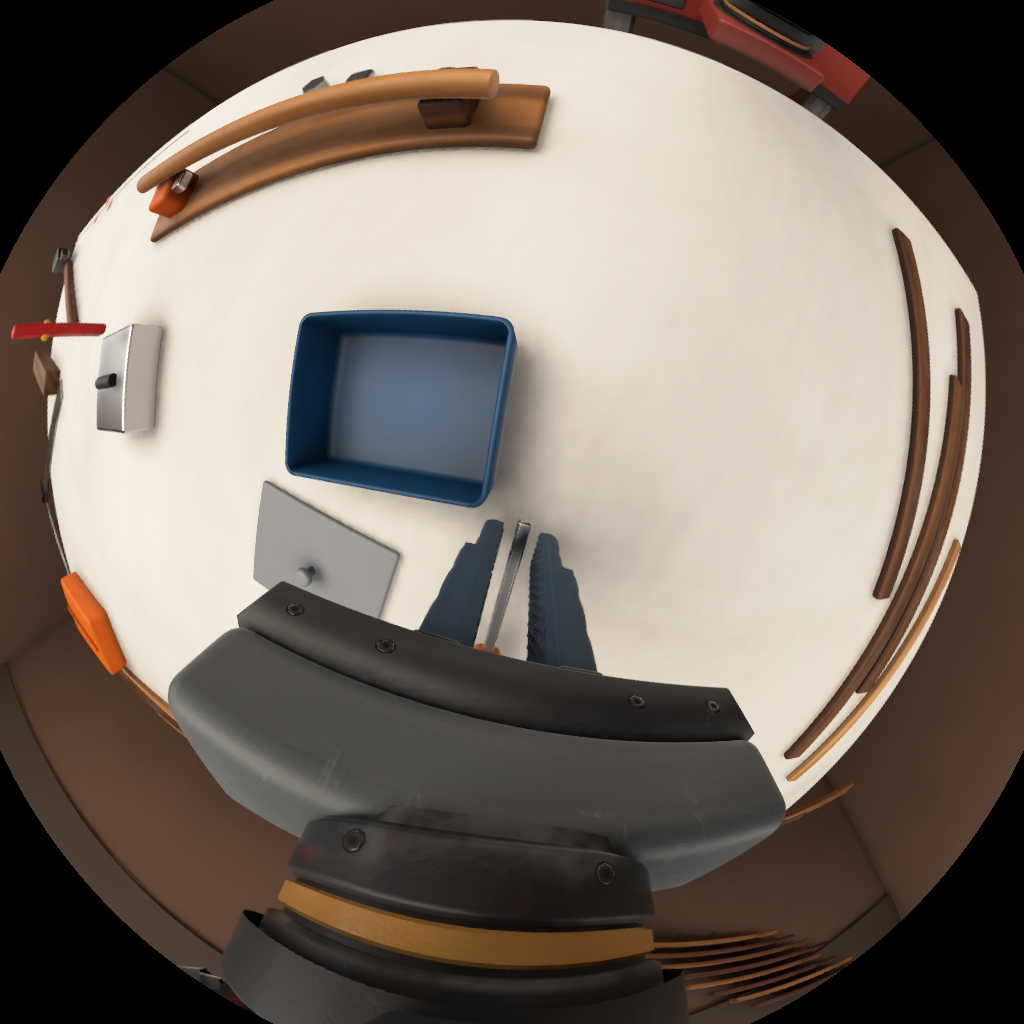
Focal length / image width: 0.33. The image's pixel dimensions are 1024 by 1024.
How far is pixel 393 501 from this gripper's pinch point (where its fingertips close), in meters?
0.095

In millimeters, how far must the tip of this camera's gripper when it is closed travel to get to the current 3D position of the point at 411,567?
90

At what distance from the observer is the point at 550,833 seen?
31mm

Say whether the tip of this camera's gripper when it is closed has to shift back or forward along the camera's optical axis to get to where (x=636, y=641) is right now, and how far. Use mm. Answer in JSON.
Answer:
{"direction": "forward", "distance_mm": 44}

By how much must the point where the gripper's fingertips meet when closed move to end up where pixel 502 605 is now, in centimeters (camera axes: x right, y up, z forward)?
(-0.9, -3.8, -0.2)

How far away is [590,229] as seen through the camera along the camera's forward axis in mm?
170

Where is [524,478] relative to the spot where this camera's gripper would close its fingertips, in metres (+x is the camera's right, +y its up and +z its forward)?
(0.005, 0.042, 0.014)

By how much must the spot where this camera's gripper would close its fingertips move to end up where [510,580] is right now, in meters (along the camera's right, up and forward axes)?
(-0.004, -0.021, -0.007)

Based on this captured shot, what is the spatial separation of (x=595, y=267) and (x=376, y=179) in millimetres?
192

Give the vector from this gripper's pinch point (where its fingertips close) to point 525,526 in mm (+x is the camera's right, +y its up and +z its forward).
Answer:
(4, 12, -17)

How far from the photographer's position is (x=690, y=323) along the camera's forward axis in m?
0.184

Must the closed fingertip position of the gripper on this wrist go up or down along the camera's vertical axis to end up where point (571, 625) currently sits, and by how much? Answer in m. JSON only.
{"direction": "down", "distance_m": 0.020}

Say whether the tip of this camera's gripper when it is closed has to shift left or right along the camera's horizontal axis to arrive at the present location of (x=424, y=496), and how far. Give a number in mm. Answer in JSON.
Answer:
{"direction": "left", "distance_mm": 50}

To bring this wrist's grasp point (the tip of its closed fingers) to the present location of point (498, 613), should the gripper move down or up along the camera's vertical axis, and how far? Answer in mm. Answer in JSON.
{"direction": "down", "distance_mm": 44}

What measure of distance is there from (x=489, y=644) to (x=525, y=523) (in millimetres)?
88

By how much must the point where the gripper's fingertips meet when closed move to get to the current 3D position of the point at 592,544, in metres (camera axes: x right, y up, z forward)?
(0.052, -0.003, 0.024)

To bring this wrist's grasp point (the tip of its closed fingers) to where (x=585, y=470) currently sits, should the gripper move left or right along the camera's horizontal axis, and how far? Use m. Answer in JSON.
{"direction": "right", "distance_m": 0.044}

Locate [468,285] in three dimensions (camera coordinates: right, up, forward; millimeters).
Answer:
(-28, 148, 188)

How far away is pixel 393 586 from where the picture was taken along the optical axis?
0.251 m
